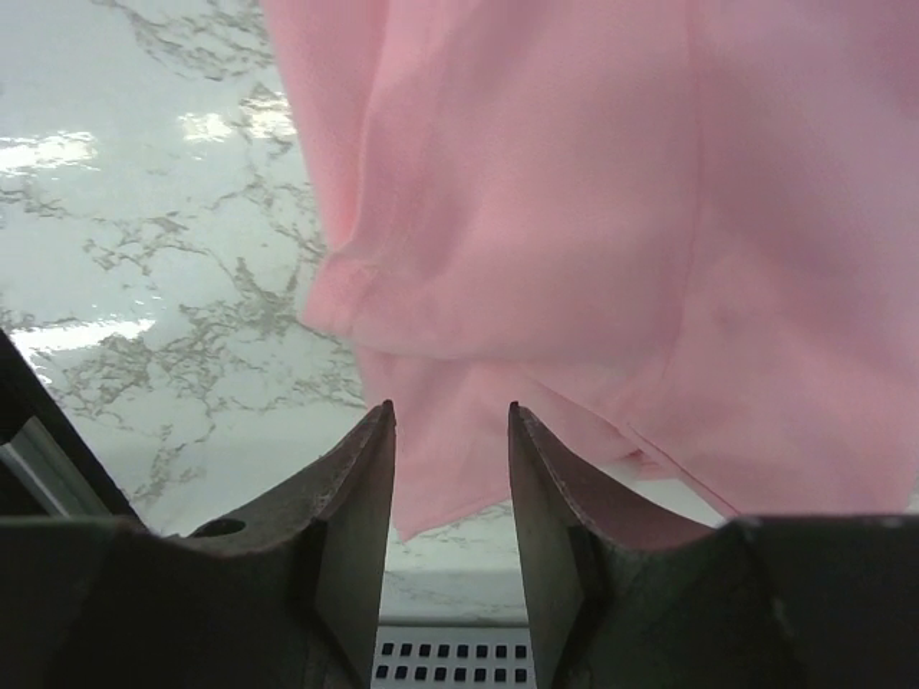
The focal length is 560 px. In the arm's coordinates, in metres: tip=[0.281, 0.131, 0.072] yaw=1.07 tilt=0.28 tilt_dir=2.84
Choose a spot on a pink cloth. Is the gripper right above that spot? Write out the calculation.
Pink cloth: at (623, 216)
Where the gripper would land: (458, 331)
Error right in the image ≈ 0.050 m
Error up in the image ≈ 0.039 m
Image right, in the arm's axes = (cos(yaw), sin(yaw)) = (cos(1.07), sin(1.07)) = (0.480, 0.877)
Image up, in the arm's axes = (-sin(yaw), cos(yaw)) = (-0.877, 0.480)
Move = error right × image right + error up × image up = 0.050 × (0.480, 0.877) + 0.039 × (-0.877, 0.480) = (-0.010, 0.063) m
New position = tip + move = (0.281, 0.131) + (-0.010, 0.063) = (0.271, 0.194) m
Length of the move = √((-0.010)² + 0.063²) = 0.064 m
Lined up (within 0.02 m)? 0.064 ≥ 0.02, so no
